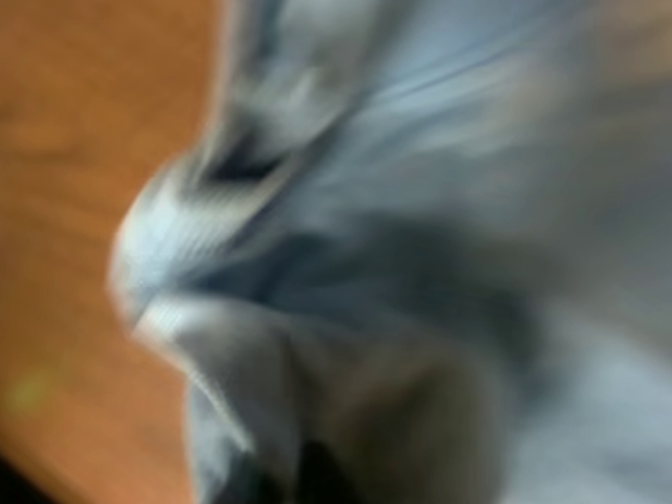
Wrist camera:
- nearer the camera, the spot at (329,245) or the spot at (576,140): spot at (576,140)
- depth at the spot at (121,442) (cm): 23.8
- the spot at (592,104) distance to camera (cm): 12.7
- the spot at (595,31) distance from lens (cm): 12.2
